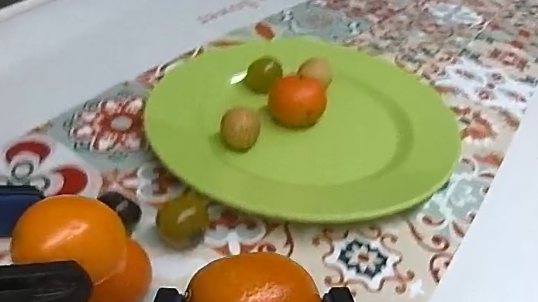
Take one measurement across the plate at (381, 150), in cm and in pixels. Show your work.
Actual size: about 21.3 cm
Edge pixels: (143, 111), (459, 148)
Size in pixels = sqrt((459 - 143)^2 + (148 - 111)^2) = 318 px
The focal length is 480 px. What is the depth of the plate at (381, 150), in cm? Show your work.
Distance = focal length * actual size / size in pixels = 480 * 21.3 / 318 = 32.2 cm
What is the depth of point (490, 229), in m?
0.269
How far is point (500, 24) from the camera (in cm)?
56.5
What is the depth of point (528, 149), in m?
0.338
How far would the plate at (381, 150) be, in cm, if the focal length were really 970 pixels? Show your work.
Distance = focal length * actual size / size in pixels = 970 * 21.3 / 318 = 65.0 cm
